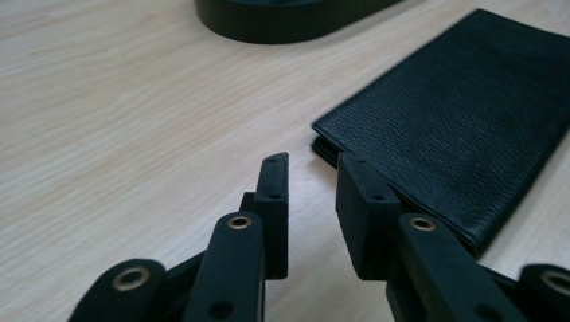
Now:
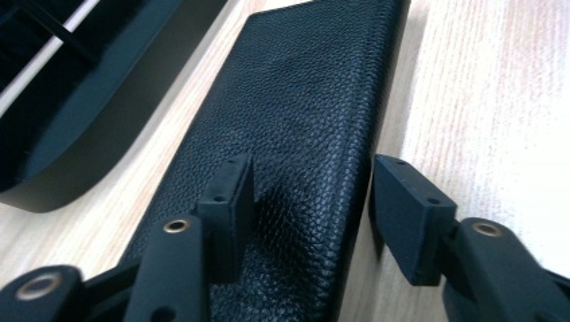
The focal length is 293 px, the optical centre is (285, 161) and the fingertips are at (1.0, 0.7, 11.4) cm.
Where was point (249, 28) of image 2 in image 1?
[476, 16]
